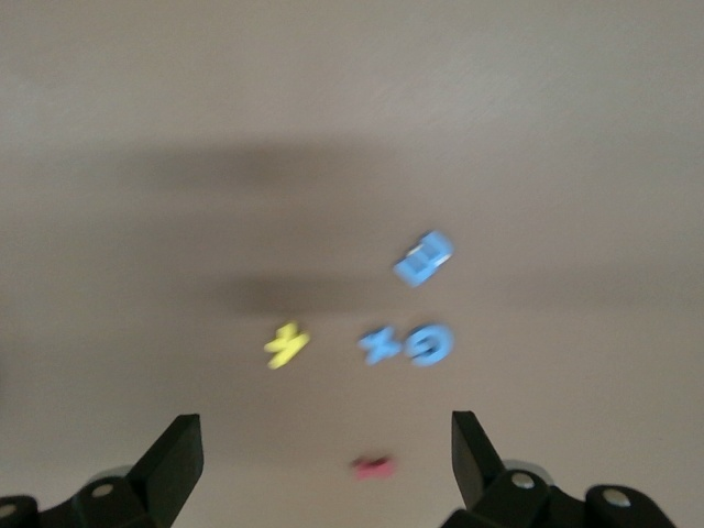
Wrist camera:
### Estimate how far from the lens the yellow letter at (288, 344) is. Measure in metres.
It's 0.334 metres away.

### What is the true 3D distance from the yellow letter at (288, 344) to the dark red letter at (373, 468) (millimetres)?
approx 140 millimetres

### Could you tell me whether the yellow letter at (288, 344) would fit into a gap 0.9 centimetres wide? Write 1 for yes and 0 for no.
0

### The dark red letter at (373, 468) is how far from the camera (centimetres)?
Somewhere near 37.3 centimetres.

